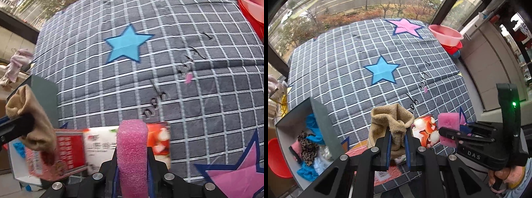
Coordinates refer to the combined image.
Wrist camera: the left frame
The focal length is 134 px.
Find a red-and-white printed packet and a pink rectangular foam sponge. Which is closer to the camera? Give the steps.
Red-and-white printed packet: pixel (98, 148), depth ~ 22.3 cm
Pink rectangular foam sponge: pixel (132, 159), depth ~ 9.3 cm
Depths: 9.3 < 22.3
Closer: pink rectangular foam sponge
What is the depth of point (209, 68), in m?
0.237
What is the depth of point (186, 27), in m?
0.257
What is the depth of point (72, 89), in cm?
33.5
